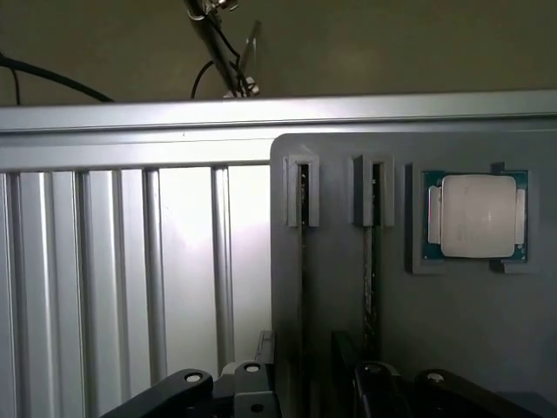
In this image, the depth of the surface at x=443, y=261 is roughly 7 inches.
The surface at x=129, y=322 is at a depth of 8 inches.
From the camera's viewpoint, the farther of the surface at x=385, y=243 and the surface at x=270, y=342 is the surface at x=385, y=243.
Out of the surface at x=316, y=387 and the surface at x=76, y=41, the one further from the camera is the surface at x=76, y=41.
